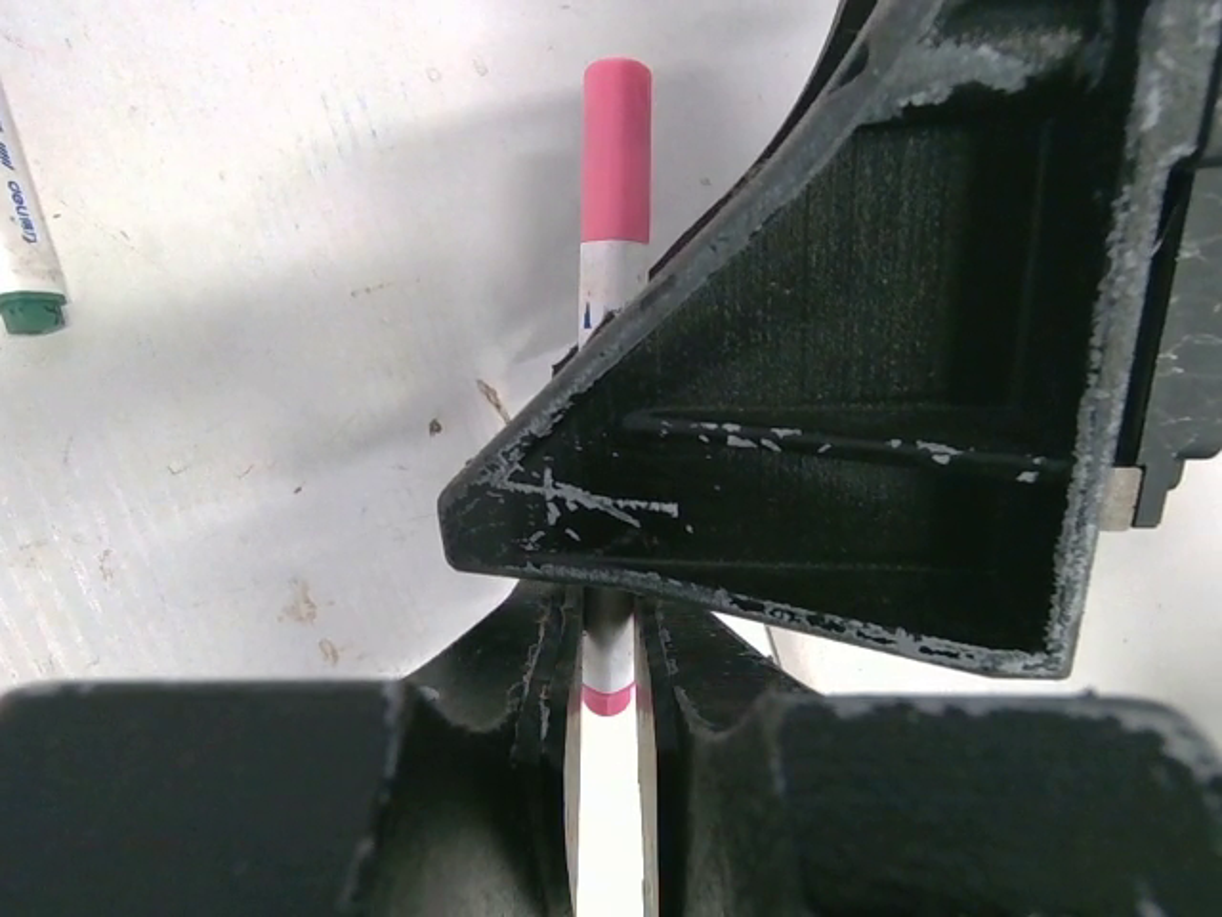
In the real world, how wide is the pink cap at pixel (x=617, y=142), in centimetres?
1.2 centimetres
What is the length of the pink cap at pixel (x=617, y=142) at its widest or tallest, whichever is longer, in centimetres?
3.0 centimetres
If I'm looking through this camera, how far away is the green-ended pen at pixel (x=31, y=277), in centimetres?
14.9 centimetres
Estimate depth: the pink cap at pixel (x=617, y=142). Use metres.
0.128 metres
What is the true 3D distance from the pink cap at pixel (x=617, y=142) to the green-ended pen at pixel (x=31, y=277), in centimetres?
12.1 centimetres
